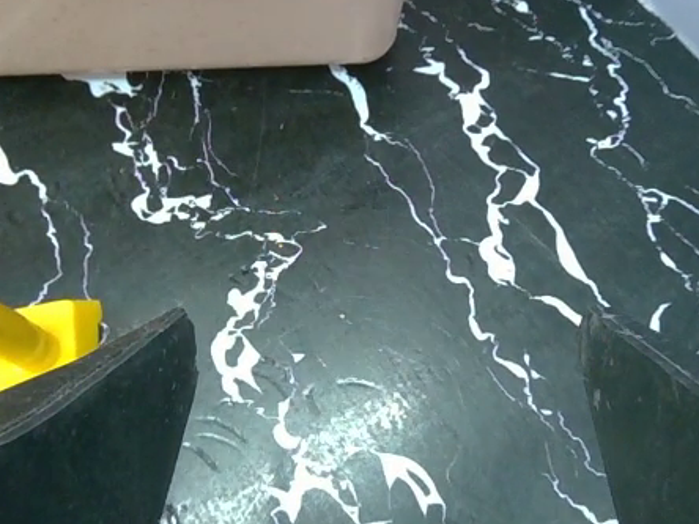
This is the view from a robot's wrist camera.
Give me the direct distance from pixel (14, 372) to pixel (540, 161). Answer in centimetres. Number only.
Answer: 21.0
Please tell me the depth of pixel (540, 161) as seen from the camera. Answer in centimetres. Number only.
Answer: 28.4
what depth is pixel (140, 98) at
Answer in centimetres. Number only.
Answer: 29.8
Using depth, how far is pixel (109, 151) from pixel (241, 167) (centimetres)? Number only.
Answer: 5.6
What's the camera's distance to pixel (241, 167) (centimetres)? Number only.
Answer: 28.5
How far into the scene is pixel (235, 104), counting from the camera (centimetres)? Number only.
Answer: 29.6
